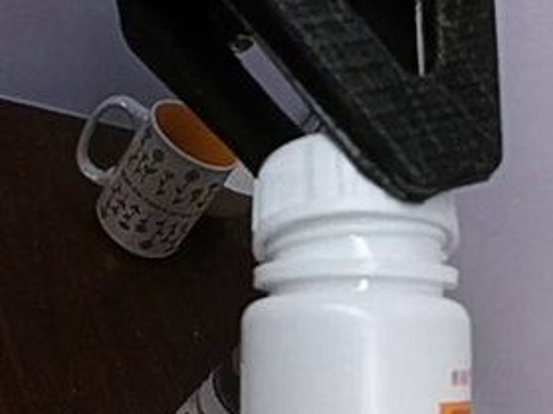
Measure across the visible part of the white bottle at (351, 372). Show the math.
Real size ≈ 3.0 cm
Endpoints: (242, 372), (468, 372)
Size in the image = 468 − 242 = 226 px
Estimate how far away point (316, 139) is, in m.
0.092
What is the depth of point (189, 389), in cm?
49.7
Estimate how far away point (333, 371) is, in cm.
7.9
